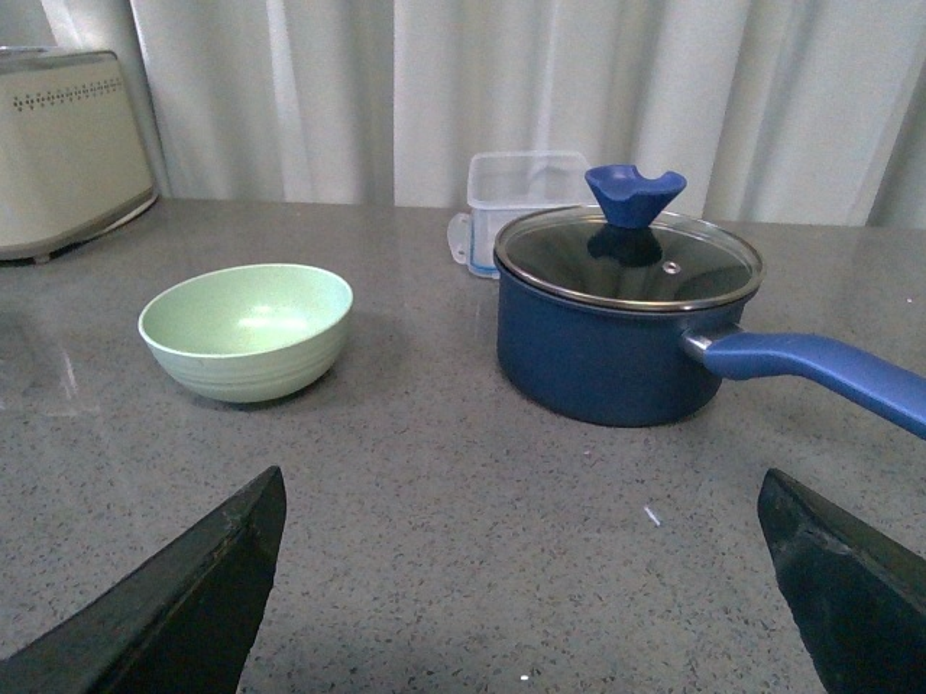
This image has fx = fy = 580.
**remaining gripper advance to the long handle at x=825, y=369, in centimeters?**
About 13.7 centimeters along the axis.

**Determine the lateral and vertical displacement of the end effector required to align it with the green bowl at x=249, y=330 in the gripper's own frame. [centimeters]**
The gripper should go 17.1 centimeters left and 13.2 centimeters down.

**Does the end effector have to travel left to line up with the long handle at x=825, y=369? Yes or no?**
No.

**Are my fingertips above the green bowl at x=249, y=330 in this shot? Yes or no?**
No.

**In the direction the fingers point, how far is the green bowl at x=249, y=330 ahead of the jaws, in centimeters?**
That'd be 30.9 centimeters.

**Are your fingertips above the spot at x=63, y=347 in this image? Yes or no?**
No.

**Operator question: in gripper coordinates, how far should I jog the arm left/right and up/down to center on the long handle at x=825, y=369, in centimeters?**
Move 14.9 centimeters right and 6.1 centimeters down.

